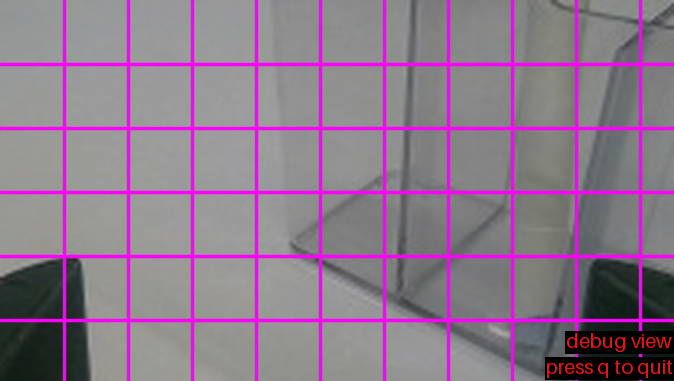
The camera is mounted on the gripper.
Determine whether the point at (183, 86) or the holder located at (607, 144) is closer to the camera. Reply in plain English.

It looks like the holder located at (607, 144) is nearer.

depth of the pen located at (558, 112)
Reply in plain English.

Roughly 13.8 centimeters from the viewpoint.

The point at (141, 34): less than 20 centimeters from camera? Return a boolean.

false

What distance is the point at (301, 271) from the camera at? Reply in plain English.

I'd say 20.5 centimeters.

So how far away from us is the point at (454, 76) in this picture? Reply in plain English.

The camera is 15.1 centimeters from the point at (454, 76).

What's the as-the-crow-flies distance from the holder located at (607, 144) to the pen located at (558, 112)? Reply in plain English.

Just about 1.1 centimeters.

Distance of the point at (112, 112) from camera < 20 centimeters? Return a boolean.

false

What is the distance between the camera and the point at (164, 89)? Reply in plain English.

31.6 centimeters, roughly.

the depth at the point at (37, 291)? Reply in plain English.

Its depth is about 7.9 centimeters.

